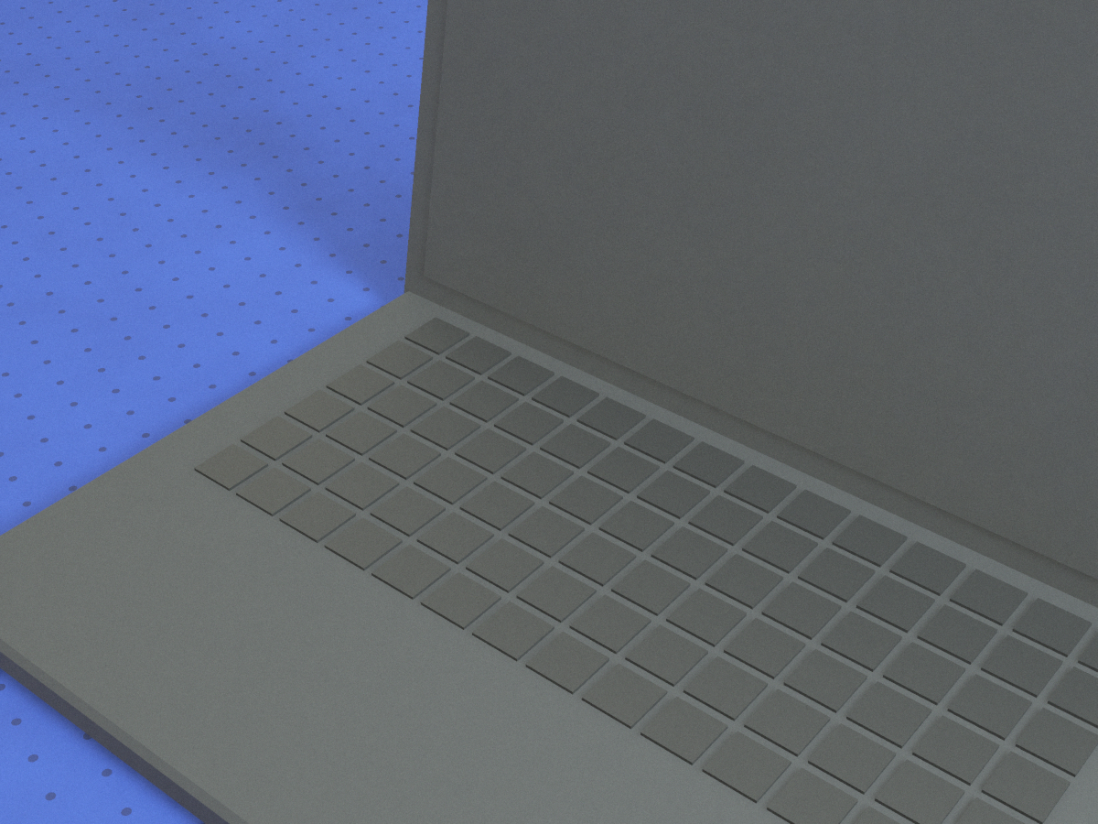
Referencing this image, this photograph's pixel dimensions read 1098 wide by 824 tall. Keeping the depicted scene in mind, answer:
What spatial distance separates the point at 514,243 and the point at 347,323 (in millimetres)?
80

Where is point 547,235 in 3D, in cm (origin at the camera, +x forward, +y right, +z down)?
(52.3, 0.0, -5.8)

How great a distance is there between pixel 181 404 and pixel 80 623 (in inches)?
4.72

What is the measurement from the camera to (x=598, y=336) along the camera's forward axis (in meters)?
0.522

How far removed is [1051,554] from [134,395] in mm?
303

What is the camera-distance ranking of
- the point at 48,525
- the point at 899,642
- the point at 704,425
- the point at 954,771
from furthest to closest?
1. the point at 704,425
2. the point at 48,525
3. the point at 899,642
4. the point at 954,771

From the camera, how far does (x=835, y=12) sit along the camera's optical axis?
0.433m

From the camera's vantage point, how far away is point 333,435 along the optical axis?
50.1 cm

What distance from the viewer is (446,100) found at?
0.532 m

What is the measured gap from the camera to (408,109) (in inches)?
28.39

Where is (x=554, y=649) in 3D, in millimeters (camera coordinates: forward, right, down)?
(424, 1, 64)

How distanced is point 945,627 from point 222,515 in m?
0.212

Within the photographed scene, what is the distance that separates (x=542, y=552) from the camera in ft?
1.499

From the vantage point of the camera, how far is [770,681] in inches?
16.41

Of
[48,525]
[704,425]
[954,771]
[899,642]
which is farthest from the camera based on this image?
[704,425]

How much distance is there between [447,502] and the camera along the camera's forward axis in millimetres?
475

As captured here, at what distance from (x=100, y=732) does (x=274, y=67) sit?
0.430m

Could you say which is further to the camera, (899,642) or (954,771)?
(899,642)

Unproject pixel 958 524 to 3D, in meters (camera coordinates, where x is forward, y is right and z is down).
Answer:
(0.460, 0.120, 0.033)

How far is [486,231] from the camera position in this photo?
539 mm

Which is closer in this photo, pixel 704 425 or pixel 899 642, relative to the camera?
pixel 899 642

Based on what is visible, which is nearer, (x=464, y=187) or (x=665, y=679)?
(x=665, y=679)

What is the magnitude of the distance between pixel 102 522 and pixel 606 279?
17.5cm
